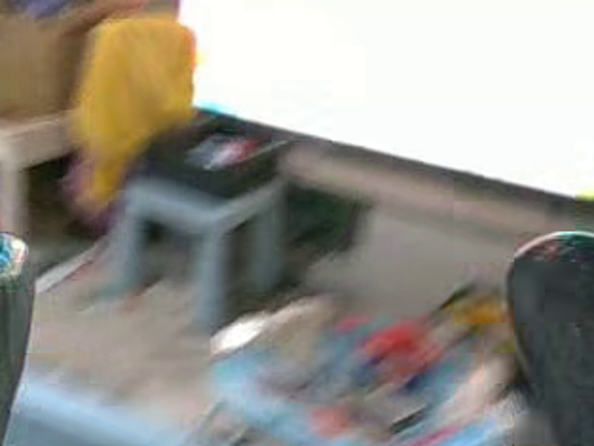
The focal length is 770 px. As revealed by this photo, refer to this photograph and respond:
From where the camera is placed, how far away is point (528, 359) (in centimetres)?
10.6

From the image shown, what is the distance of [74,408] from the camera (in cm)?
43.2

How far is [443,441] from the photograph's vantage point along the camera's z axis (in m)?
0.996

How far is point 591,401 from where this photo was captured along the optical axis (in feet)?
0.283

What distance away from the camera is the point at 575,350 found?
0.090 m

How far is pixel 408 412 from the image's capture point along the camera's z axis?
4.037ft
